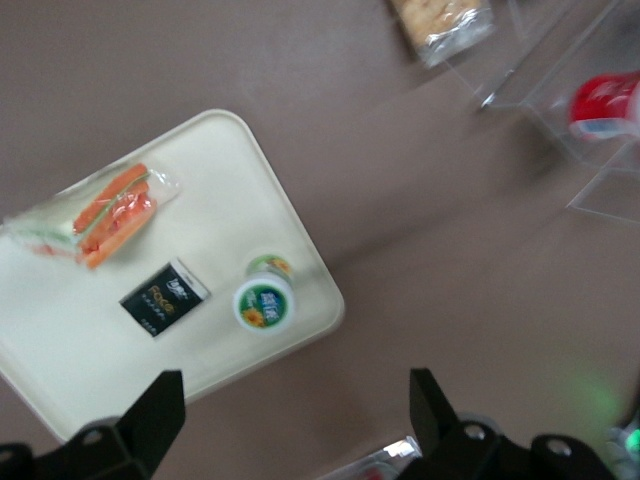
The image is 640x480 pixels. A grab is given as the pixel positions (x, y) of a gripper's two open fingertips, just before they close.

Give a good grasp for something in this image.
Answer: [[227, 285], [305, 302]]

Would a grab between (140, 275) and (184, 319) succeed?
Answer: Yes

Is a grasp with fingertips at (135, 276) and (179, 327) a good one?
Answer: Yes

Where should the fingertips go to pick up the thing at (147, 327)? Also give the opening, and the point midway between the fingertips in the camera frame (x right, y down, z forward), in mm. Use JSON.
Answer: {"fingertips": [[142, 272], [185, 322]], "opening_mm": 72, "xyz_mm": [-176, 63, 421]}

